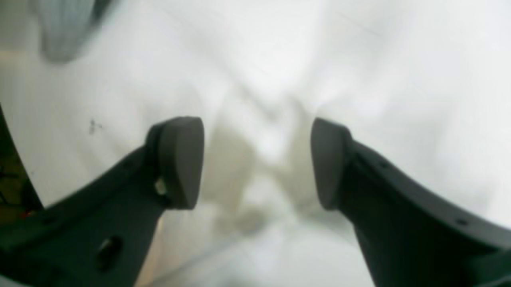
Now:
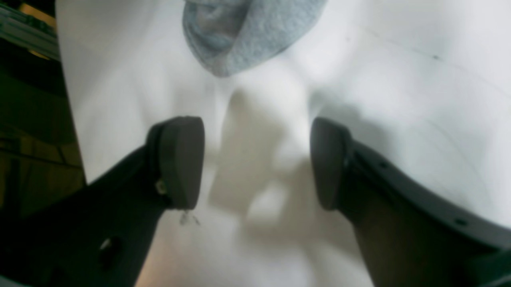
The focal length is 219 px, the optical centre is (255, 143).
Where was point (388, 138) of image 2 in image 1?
[218, 40]
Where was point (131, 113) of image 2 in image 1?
[56, 79]
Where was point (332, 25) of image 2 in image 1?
out of view
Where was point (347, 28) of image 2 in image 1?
out of view
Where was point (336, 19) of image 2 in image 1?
out of view
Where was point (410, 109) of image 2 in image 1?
[226, 22]
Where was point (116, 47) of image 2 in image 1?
[35, 34]
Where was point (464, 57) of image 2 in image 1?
out of view
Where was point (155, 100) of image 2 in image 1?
[74, 64]
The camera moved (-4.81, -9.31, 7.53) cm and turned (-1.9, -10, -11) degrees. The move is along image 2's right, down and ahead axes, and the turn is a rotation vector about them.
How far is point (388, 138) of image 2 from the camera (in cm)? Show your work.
Match in image 1: (218, 40)
Lens distortion: small
With the camera's turn undone = (218, 40) rotated by (1.9, 10, 11) degrees = (277, 30)
Shift in x = 277 − 388 = -111 px
Pixels from centre = 277 − 255 = 22 px
Depth = (focal length × move right − pixels from centre × move ahead) ÷ shift = (219 × (-4.81) − 22 × 7.53) ÷ (-111) = (-1053.39 − 165.66) ÷ (-111) = -1219.05 ÷ (-111) = 11.0 cm
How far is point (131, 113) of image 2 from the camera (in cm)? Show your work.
Match in image 1: (56, 79)
Lens distortion: small
With the camera's turn undone = (56, 79) rotated by (1.9, 10, 11) degrees = (129, 50)
Shift in y = 50 − 113 = -63 px
Pixels from centre = 50 − 143 = -93 px
Depth = (focal length × move down − pixels from centre × move ahead) ÷ shift = (219 × (-9.31) − (-93) × 7.53) ÷ (-63) = (-2038.89 − (-700.29)) ÷ (-63) = -1338.6 ÷ (-63) = 21.2 cm
